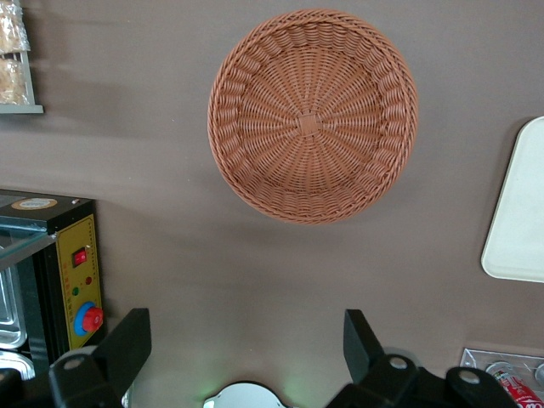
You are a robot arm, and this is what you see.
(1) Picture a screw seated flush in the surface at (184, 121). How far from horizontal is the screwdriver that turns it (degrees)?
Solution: 90°
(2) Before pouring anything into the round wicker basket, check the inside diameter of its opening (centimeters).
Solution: 27.3 cm
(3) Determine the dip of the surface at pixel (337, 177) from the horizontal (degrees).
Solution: 3°
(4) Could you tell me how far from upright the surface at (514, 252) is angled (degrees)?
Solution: 89°
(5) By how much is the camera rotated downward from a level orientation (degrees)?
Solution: 73°
